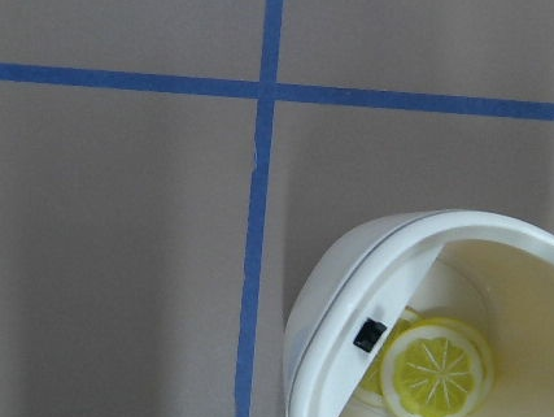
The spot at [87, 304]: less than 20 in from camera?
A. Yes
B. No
A
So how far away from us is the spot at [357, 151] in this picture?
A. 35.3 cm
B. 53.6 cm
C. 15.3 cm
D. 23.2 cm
A
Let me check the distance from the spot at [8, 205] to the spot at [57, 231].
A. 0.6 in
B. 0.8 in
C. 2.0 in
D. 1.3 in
D
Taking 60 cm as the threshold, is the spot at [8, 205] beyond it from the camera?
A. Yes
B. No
B
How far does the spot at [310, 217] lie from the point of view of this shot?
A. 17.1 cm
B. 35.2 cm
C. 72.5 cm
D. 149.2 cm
B
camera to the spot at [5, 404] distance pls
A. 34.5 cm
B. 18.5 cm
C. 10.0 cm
A
